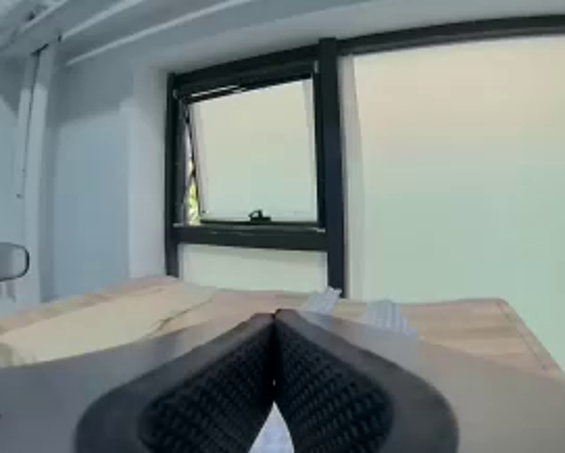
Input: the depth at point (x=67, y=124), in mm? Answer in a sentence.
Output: From where the picture was taken, point (x=67, y=124) is about 1639 mm away.
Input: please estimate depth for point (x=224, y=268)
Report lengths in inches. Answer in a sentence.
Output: In camera coordinates, point (x=224, y=268) has a depth of 66.4 in.
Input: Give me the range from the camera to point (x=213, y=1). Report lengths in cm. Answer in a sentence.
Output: Measured from the camera, point (x=213, y=1) is 118.7 cm away.
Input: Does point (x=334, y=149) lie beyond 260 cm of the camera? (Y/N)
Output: N
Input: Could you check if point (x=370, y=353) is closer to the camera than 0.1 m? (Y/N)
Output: Y
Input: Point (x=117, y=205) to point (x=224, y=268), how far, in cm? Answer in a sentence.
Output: The direct distance between point (x=117, y=205) and point (x=224, y=268) works out to 63.2 cm.
